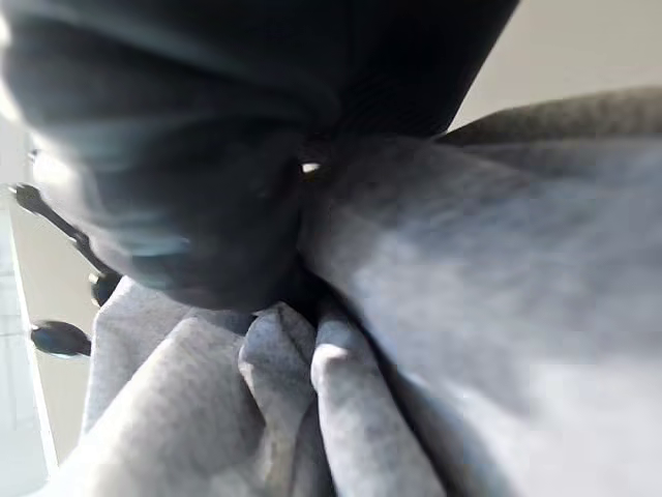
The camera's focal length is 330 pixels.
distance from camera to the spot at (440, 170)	7 centimeters
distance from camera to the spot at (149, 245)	7 centimeters
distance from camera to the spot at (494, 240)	6 centimeters
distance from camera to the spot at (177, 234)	6 centimeters
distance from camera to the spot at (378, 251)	8 centimeters
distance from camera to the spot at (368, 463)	6 centimeters
